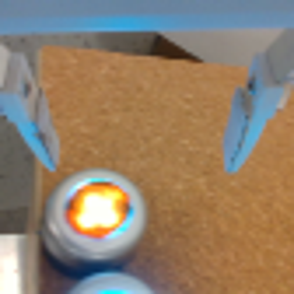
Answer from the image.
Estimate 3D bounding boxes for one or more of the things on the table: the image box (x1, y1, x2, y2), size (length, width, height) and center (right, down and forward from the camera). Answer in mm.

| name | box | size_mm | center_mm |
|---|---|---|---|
| silver metal can | [42, 168, 147, 270] | [69, 64, 38] | [-37, 54, 255] |

